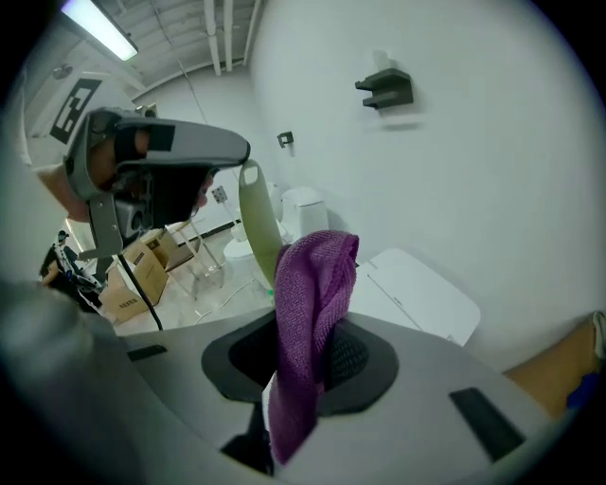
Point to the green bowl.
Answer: I can't find the green bowl in this picture.
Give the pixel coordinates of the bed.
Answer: No bed in view, so I can't say.
does the surface at (x=223, y=139) exceed 0.2 m in distance from the camera
Yes or no?
Answer: No
Along the viewing direction, how far away is the cloth? Roughly is fine.
Answer: 0.08 m from the camera.
